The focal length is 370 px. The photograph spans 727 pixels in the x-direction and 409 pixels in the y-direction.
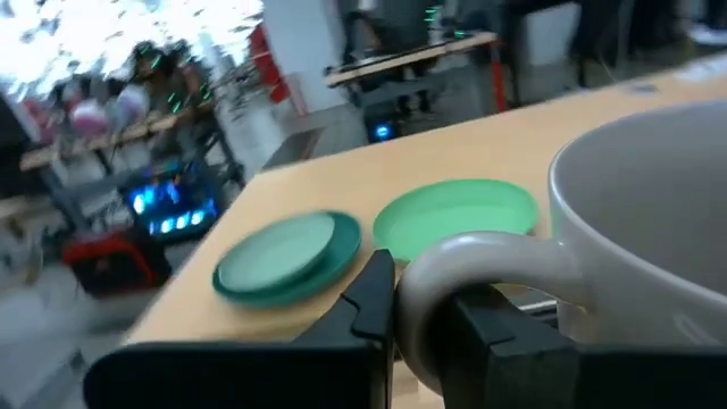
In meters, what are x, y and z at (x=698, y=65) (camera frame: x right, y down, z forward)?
(0.949, -0.406, 1.041)

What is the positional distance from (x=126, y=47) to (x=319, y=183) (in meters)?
2.89

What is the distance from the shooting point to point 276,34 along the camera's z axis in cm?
435.9

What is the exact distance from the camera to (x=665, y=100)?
0.88 meters

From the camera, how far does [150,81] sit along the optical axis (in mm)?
2650

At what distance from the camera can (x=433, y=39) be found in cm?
257.9

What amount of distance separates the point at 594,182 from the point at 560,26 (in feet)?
13.48

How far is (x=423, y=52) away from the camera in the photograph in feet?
8.09

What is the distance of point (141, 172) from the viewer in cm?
246.5

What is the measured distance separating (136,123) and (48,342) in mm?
1434

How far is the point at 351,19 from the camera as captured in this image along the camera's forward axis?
276.9cm

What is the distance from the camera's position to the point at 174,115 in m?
2.52

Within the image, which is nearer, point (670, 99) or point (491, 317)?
point (491, 317)

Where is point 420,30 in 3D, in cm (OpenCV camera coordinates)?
(37.4, -122.0, 251.9)

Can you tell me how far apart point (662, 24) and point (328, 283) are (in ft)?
12.57

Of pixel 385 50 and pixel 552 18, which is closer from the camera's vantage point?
pixel 385 50

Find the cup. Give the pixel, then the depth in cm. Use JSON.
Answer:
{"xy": [648, 216], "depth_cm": 12.1}

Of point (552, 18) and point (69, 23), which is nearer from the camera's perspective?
point (69, 23)
